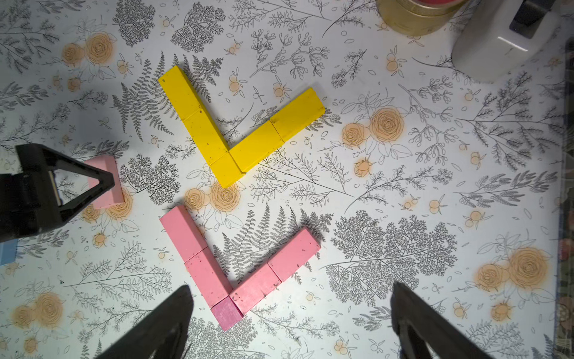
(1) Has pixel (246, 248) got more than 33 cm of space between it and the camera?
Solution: no
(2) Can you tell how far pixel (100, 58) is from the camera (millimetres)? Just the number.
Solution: 277
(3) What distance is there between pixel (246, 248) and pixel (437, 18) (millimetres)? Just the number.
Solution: 329
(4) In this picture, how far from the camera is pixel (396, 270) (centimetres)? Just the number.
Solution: 24.6
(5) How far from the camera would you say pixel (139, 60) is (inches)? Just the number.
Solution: 10.7
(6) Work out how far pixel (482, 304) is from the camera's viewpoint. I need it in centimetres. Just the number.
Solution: 23.8
